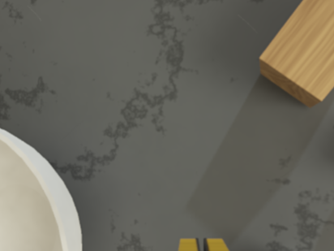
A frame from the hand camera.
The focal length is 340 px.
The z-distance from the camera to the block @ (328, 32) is 150 mm.
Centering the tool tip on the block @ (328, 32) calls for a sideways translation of 58 mm right.
